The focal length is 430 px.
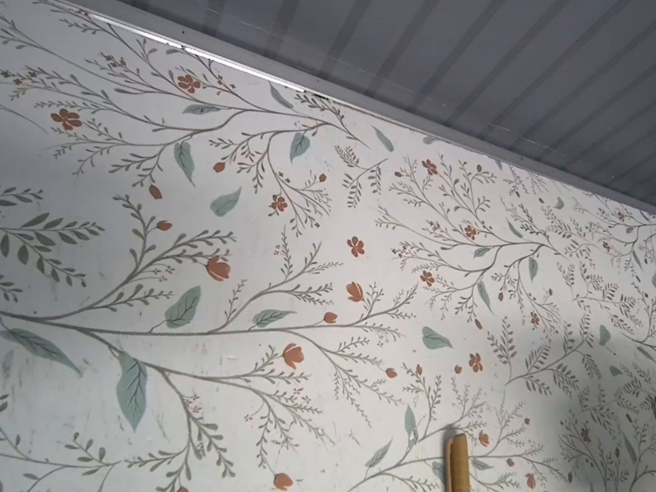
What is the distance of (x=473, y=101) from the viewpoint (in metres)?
0.507

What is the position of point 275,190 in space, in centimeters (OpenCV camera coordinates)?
(-4.0, -3.8, 34.2)

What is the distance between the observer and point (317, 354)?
29.3 centimetres

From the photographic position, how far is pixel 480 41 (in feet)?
1.433

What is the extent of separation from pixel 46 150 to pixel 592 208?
0.616 metres

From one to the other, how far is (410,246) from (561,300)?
205 mm

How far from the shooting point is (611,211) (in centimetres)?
60.1

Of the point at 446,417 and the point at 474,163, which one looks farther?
the point at 474,163

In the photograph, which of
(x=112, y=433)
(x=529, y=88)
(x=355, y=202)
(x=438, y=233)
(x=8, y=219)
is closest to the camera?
(x=112, y=433)

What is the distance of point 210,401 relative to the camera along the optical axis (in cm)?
24.9

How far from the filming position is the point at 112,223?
27.3cm

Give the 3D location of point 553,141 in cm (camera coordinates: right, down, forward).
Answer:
(30.5, -12.9, 57.5)

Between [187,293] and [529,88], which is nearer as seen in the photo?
[187,293]

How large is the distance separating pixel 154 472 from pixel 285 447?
0.074 m

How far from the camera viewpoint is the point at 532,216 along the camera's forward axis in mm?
500

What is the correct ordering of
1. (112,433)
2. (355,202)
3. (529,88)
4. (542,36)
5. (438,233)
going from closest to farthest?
(112,433)
(355,202)
(438,233)
(542,36)
(529,88)

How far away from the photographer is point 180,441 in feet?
0.764

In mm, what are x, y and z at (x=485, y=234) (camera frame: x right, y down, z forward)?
(167, -10, 443)

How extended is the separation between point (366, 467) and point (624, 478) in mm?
293

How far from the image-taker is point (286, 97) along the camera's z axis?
1.287ft

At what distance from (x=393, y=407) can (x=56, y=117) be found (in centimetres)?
28.5

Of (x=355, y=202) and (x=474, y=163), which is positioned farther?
(x=474, y=163)

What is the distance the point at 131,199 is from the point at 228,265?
0.233 ft
